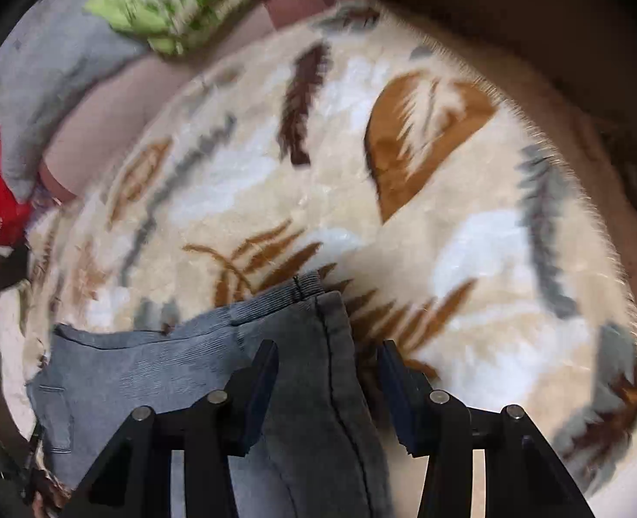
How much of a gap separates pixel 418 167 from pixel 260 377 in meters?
0.151

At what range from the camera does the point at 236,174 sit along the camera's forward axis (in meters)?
0.215

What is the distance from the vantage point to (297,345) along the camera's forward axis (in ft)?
0.450

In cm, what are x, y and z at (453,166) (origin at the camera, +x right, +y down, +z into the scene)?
(8.5, -6.0, 14.7)

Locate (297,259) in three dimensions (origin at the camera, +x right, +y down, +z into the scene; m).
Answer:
(-0.013, 0.000, 0.167)

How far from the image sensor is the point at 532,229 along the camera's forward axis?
119 millimetres

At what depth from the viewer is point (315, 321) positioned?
0.143 m

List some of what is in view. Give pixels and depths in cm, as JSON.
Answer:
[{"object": "pants", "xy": [300, 375], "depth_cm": 12.8}]

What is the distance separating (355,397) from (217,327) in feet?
0.311

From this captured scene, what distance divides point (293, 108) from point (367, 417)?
25.4cm

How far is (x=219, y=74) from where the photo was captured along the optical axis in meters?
0.339

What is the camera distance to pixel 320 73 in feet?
0.773

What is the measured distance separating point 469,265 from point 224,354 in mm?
146

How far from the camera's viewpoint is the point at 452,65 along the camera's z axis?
0.184m

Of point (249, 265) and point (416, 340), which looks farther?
point (249, 265)

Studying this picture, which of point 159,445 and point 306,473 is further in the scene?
point 306,473

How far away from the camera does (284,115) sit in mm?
227

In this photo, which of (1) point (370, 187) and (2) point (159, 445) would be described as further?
(1) point (370, 187)
